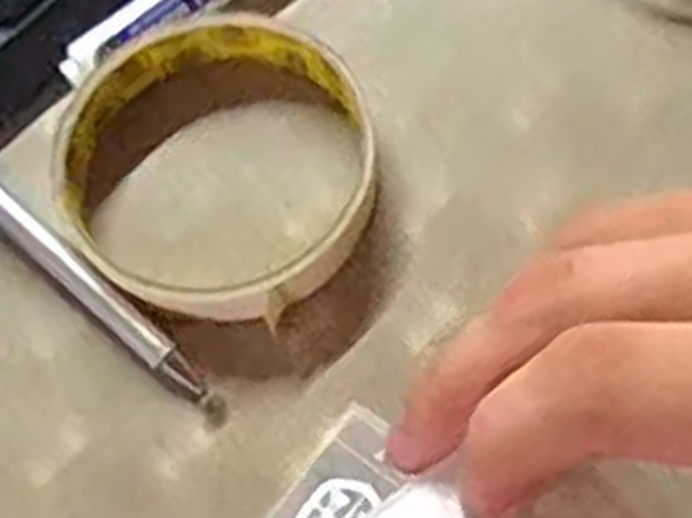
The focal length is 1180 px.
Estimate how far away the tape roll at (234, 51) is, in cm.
31.1
